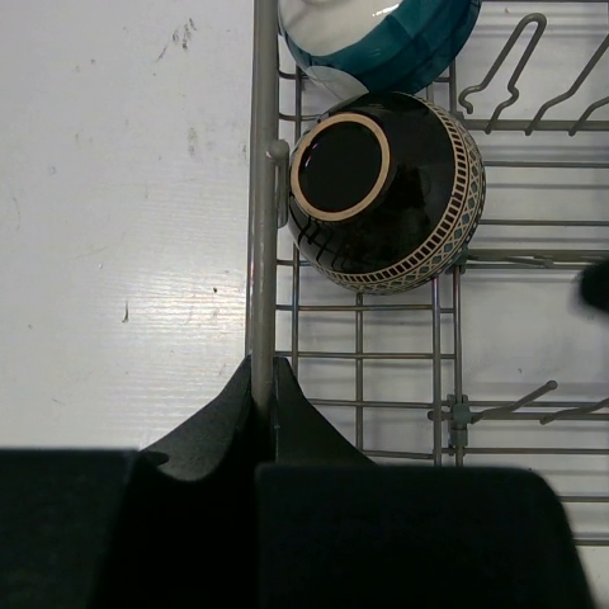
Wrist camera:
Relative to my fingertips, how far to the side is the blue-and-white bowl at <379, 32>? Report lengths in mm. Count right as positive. +47
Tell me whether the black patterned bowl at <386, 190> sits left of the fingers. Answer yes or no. no
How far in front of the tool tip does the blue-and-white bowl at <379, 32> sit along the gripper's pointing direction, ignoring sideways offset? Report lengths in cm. 16.7
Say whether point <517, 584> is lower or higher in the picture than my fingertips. lower
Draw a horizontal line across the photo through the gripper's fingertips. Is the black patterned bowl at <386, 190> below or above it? above
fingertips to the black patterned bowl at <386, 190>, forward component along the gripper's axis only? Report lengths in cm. 10.3
